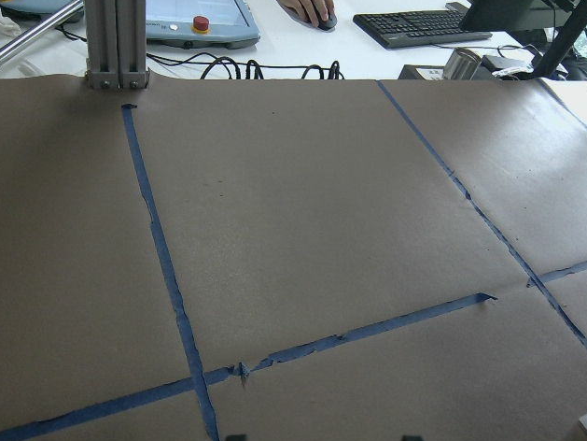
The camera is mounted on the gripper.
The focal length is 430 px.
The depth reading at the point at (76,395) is 12.0 inches.
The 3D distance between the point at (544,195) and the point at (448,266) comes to 9.8 inches.
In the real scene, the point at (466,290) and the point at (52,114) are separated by 19.2 inches, point to point.
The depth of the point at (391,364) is 15.0 inches.
